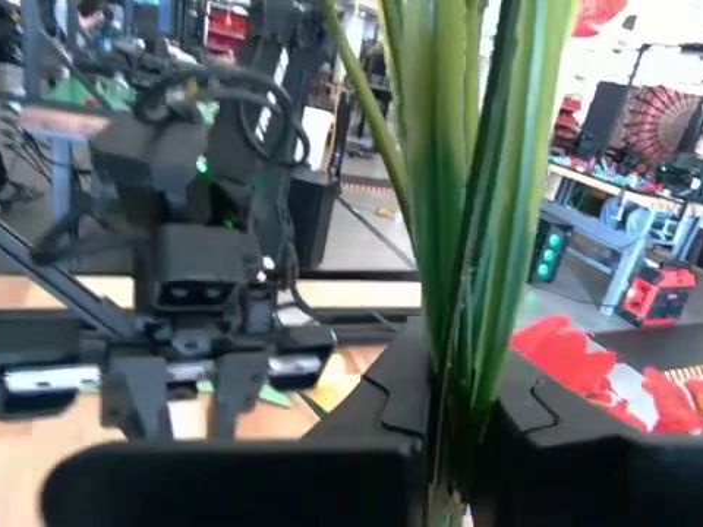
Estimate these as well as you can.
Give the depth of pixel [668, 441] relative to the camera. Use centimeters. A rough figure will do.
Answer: Its depth is about 3 cm.
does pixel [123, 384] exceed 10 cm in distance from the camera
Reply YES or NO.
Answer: YES
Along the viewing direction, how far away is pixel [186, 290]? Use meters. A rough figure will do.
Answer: The camera is 0.26 m from pixel [186, 290].
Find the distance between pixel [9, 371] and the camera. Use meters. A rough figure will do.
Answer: It's roughly 0.24 m from the lens.
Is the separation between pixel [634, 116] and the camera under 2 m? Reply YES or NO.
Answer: NO
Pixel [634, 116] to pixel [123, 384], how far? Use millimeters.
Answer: About 4147 mm apart.
